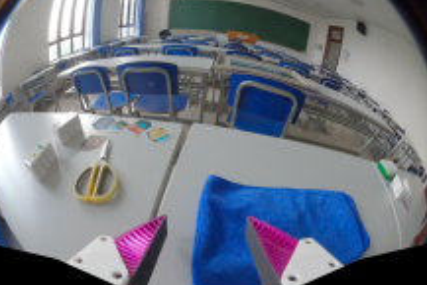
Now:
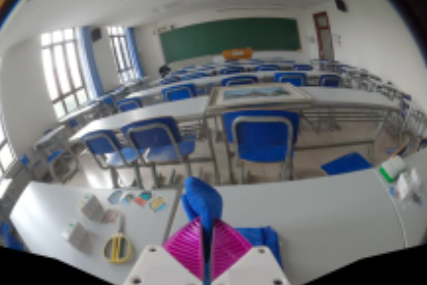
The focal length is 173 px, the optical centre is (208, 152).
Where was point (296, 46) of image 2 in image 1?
[301, 47]
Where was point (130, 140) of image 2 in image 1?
[123, 82]
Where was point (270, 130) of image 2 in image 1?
[274, 103]
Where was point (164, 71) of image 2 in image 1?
[164, 35]
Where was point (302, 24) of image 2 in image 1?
[314, 30]
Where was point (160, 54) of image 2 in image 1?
[165, 18]
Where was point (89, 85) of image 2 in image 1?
[88, 33]
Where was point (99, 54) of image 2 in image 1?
[107, 5]
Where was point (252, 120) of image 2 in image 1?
[261, 88]
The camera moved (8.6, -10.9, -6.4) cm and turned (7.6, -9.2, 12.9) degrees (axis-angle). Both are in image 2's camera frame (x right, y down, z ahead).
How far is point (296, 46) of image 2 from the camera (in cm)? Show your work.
In image 1: (301, 47)
Lens distortion: too large to triangulate
Depth ≈ 538.2 cm
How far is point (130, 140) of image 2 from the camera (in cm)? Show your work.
In image 1: (123, 82)
Lens distortion: too large to triangulate
Depth ≈ 103.8 cm
